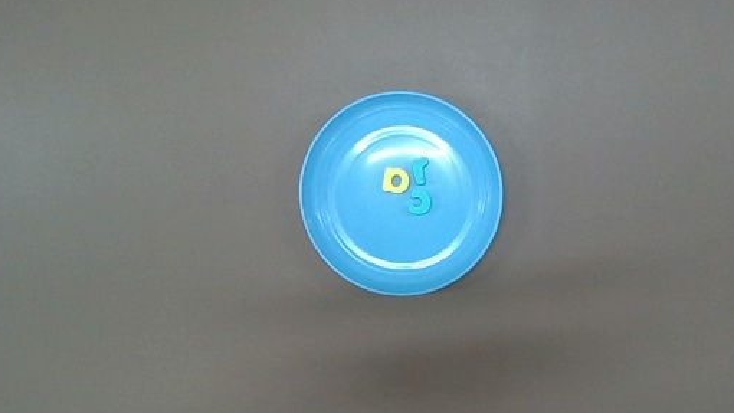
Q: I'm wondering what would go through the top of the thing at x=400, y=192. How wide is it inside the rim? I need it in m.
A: ~0.19 m.
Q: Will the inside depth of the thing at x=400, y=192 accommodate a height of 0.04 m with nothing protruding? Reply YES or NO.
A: NO.
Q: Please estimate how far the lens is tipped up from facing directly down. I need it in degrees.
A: ~10 deg.
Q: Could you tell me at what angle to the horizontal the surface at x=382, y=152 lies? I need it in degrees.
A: ~1 deg.
